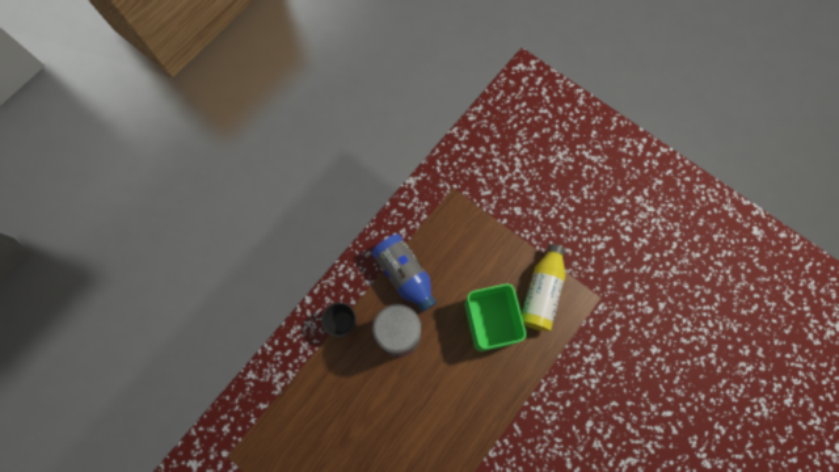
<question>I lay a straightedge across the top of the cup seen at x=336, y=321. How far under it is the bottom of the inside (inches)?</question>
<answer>1.7</answer>
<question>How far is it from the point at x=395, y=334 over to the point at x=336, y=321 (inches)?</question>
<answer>6.1</answer>
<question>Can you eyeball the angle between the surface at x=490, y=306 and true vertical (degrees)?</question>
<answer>90</answer>
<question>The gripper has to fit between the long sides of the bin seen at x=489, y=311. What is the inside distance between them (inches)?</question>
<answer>2.9</answer>
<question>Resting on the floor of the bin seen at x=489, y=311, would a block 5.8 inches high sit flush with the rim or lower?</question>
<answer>no</answer>
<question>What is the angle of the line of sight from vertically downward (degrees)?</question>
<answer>15</answer>
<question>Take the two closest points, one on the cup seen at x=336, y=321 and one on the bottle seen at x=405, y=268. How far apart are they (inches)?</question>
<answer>3.1</answer>
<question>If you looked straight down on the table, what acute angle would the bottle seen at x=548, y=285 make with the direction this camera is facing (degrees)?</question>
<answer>19</answer>
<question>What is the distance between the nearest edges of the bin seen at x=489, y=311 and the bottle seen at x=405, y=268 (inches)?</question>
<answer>1.9</answer>
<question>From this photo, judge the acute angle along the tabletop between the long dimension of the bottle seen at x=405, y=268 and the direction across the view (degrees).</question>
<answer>55</answer>
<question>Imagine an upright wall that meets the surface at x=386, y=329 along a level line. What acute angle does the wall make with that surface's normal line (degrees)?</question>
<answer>0</answer>
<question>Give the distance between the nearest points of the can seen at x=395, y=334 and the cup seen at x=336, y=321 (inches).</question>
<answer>1.4</answer>
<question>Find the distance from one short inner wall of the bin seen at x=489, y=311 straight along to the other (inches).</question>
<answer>3.5</answer>
